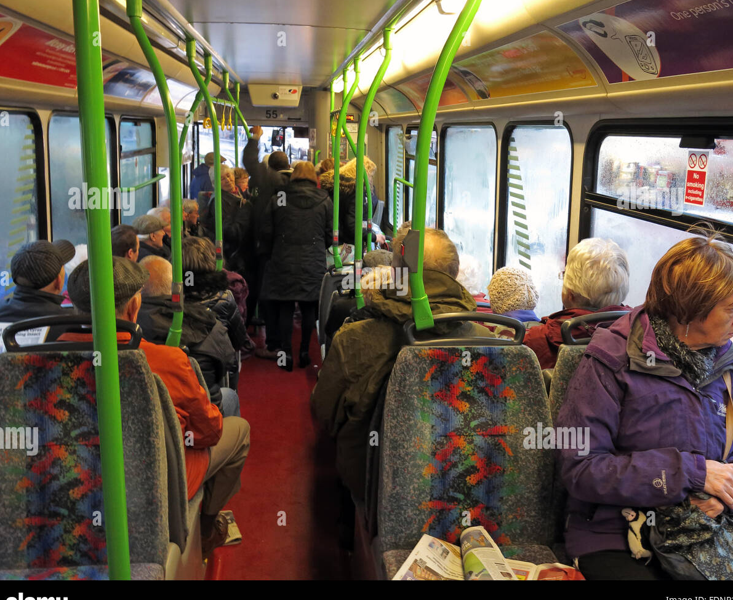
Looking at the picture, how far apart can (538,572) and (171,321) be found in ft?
6.86

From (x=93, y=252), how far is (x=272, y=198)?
15.4ft

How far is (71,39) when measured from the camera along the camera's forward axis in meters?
3.73

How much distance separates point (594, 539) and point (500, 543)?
1.22ft

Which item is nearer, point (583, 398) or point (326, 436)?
point (583, 398)

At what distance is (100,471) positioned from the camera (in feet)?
6.67

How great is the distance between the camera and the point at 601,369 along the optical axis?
74.5 inches

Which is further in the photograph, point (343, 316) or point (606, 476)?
point (343, 316)

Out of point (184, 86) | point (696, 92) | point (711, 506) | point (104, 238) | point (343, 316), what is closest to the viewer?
point (104, 238)

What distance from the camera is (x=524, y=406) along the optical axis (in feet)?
6.96

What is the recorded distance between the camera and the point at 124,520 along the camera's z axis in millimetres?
1493

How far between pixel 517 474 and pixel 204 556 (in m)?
1.52

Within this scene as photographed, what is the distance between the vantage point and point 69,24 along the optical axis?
3383mm

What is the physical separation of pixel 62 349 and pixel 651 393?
1.65 m

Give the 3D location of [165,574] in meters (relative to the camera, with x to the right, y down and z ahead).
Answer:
(-0.59, 0.80, 2.05)

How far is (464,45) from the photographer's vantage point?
3.89 m

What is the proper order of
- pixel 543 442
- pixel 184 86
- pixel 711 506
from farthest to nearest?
pixel 184 86 → pixel 543 442 → pixel 711 506

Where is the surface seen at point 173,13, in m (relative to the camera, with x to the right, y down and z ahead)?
(-0.88, -1.31, 3.23)

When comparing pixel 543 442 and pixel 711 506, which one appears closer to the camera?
pixel 711 506

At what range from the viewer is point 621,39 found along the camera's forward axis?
2.77 metres

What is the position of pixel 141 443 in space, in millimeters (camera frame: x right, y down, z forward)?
(-640, 410, 2003)

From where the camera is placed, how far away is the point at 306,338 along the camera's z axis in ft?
20.0

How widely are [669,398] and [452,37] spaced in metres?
1.19
